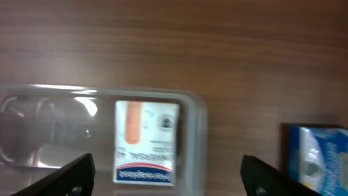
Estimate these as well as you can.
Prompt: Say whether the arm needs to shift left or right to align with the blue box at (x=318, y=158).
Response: Right, judging by the image.

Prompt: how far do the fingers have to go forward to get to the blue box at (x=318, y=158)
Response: 110 mm or so.

